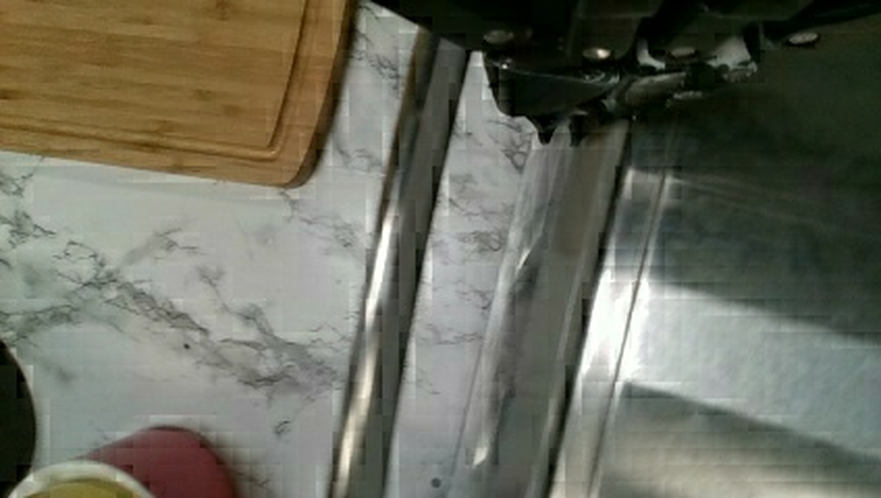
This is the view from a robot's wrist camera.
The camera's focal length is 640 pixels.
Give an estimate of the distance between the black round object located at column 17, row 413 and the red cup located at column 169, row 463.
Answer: Approximately 0.143 m.
